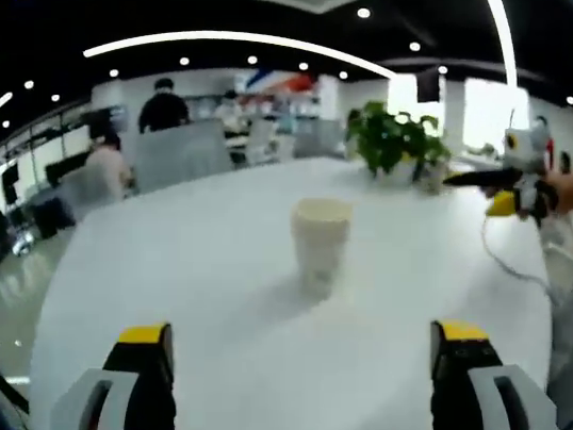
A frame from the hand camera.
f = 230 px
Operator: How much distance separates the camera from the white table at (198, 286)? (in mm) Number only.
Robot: 306
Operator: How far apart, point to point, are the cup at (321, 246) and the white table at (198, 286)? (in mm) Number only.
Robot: 192
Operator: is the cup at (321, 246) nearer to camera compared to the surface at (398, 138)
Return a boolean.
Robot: true
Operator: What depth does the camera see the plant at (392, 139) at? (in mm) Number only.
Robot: 649
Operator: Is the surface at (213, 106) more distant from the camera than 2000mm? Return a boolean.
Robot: true
